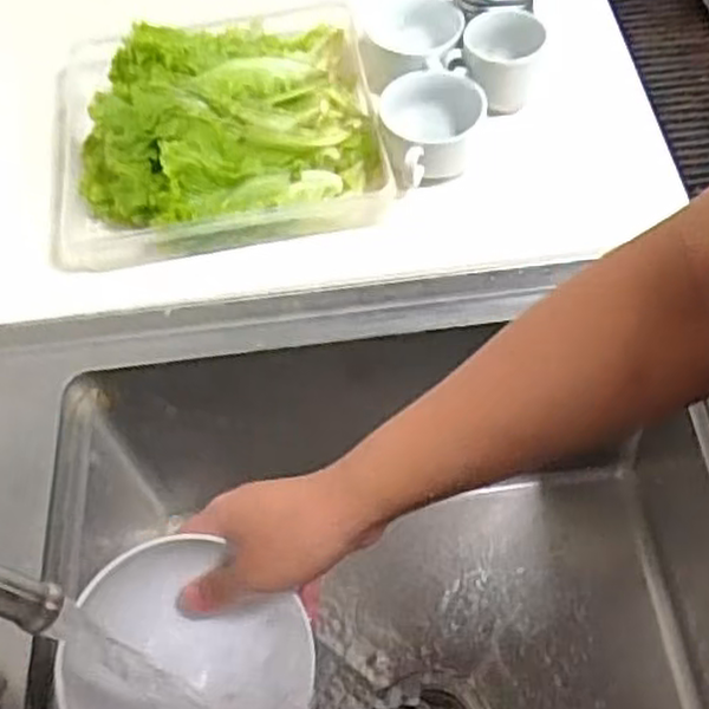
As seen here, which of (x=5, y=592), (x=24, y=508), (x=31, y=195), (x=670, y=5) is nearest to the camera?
(x=5, y=592)

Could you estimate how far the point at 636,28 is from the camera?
92.30 inches

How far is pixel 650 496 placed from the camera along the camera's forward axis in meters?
0.76

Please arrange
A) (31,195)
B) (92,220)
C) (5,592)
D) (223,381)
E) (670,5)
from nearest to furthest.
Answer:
(5,592)
(223,381)
(92,220)
(31,195)
(670,5)

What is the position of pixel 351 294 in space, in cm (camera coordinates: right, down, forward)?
(-0.1, -4.8, 71.1)

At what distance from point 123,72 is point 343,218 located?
28.4 cm

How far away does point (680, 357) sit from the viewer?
350 mm

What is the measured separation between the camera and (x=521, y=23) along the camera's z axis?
88.0cm

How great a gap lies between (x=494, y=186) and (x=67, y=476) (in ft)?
1.80

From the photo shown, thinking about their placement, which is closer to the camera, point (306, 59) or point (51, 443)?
point (51, 443)

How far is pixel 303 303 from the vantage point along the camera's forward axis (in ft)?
2.34

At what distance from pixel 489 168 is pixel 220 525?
61.0 centimetres

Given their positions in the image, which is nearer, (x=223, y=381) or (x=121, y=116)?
(x=223, y=381)

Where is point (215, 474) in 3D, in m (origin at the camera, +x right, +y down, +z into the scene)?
(-0.138, 0.122, 0.858)

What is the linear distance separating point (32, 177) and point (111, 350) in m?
0.82

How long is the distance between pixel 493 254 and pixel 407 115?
216 millimetres

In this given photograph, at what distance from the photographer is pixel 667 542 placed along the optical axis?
75.7 centimetres

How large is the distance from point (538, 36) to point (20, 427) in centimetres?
60.9

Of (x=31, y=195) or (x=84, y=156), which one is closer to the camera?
(x=84, y=156)

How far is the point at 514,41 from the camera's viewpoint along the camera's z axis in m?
0.86

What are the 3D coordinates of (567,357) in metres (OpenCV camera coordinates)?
(0.094, 0.001, 0.364)

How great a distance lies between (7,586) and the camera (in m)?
0.33

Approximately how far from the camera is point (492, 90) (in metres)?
0.87
